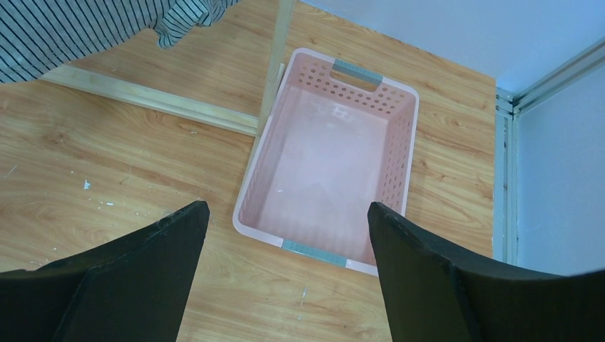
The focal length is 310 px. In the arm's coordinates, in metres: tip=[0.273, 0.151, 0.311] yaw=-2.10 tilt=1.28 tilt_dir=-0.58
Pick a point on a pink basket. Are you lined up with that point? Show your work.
Pink basket: at (330, 167)
Spot straight below the gripper: (253, 267)
Offset right in the picture ~ 0.113 m
Offset up in the picture ~ 0.159 m
Picture right, in the arm's axes = (cos(yaw), sin(yaw)) = (cos(-2.10), sin(-2.10)) = (-0.505, -0.863)
Picture up, in the arm's axes = (-sin(yaw), cos(yaw)) = (0.863, -0.505)
Move = offset right * picture right + offset up * picture up = 0.113 * (-0.505, -0.863) + 0.159 * (0.863, -0.505) = (0.080, -0.178) m
New position = tip + move = (0.273, 0.151) + (0.080, -0.178) = (0.353, -0.027) m
Length of the move = sqrt(0.080**2 + (-0.178)**2) = 0.195 m
Lined up (within 0.02 m)? 0.195 >= 0.02, so no
